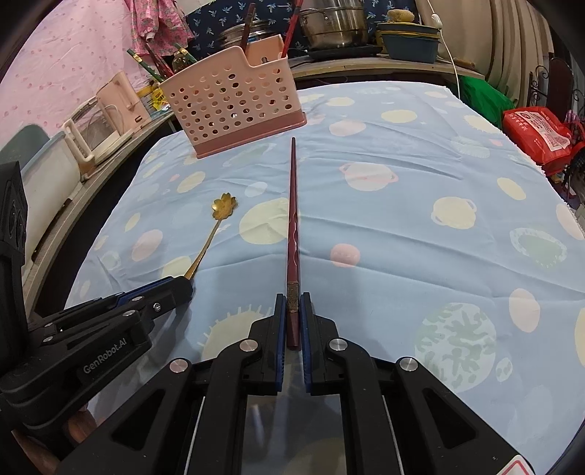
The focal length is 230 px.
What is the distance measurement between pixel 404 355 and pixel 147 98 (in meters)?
1.172

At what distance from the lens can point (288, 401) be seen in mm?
97

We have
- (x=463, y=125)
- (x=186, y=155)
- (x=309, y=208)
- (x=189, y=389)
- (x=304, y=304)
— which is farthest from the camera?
(x=186, y=155)

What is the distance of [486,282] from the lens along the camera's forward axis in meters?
0.100

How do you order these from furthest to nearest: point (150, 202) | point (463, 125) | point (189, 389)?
point (150, 202)
point (463, 125)
point (189, 389)

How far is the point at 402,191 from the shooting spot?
0.163 meters

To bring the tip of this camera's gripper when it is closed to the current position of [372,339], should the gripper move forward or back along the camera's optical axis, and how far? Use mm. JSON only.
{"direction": "back", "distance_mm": 23}

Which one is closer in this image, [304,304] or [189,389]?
[189,389]

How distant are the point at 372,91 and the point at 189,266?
427mm

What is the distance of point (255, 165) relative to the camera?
247 millimetres

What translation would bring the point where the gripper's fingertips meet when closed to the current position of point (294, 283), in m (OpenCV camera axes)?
(-0.001, -0.014, 0.005)

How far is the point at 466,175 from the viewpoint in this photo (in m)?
0.155

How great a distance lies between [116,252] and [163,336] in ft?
0.575

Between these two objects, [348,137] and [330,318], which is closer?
[330,318]

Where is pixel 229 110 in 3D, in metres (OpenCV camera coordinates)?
(-0.091, -0.189, 0.266)

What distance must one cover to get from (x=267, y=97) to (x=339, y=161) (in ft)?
0.497

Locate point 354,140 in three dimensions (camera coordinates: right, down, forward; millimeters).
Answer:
(68, -118, 228)

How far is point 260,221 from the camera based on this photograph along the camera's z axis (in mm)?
184

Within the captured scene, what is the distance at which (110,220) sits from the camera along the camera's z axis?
0.307 m

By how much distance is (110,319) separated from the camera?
81 millimetres

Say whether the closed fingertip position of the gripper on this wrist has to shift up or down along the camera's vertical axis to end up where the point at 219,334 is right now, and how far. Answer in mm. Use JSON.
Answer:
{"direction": "down", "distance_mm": 20}

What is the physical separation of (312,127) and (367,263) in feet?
0.730

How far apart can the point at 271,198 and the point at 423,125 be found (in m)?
0.212

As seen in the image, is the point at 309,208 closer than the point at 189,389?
No

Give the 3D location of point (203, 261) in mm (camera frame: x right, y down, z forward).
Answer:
(-74, 12, 175)

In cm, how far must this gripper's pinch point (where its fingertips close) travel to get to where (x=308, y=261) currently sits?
3.3

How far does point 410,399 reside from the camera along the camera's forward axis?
1.86 inches
